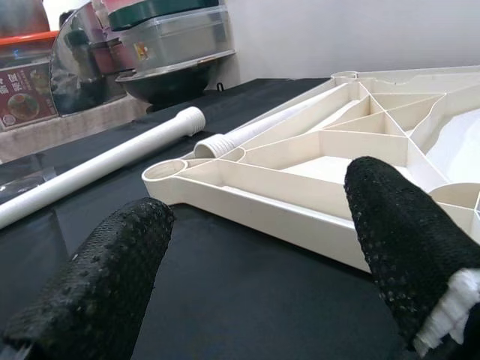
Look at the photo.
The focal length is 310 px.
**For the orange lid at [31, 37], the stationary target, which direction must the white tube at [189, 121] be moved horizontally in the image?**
left

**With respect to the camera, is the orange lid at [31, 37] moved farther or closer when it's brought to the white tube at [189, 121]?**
closer

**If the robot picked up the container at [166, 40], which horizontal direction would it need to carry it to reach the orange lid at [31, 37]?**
left

